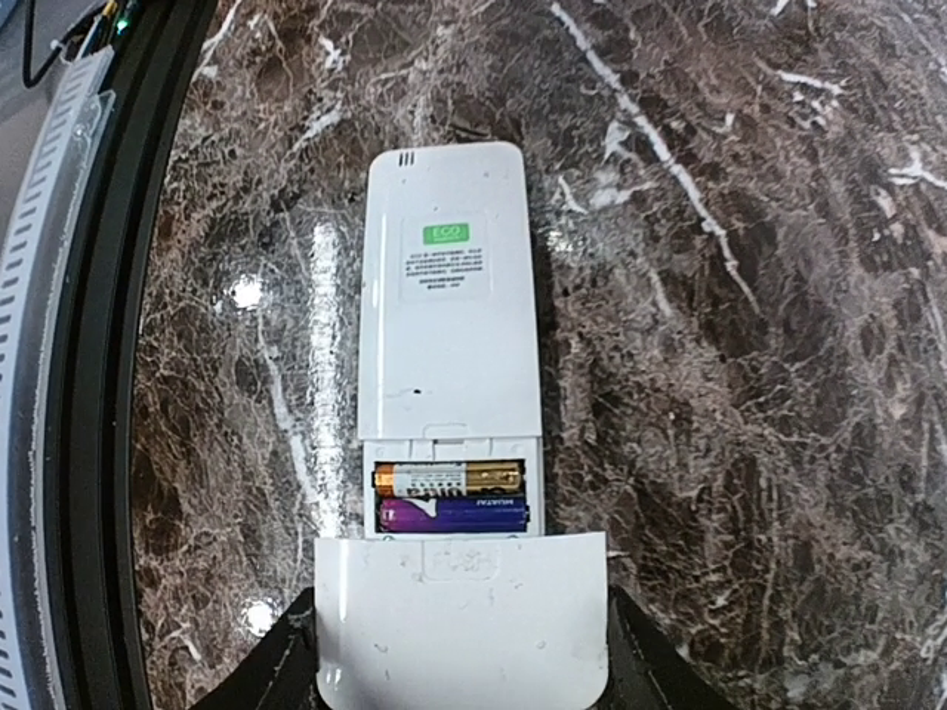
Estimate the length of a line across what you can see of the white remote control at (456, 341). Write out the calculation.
Physical size ≈ 5.3 cm
Edge pixels: (360, 344), (536, 339)
Apparent size = √((536 − 360)² + (344 − 339)²) = 176 px
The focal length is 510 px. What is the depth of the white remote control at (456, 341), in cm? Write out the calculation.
Distance from the camera = focal length × physical size / apparent size = 510 × 5.3 / 176 = 15.4 cm
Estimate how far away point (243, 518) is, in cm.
16.0
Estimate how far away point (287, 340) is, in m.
0.175
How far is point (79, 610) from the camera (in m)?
0.156
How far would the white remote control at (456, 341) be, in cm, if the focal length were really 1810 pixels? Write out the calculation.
Distance from the camera = focal length × physical size / apparent size = 1810 × 5.3 / 176 = 54.5 cm
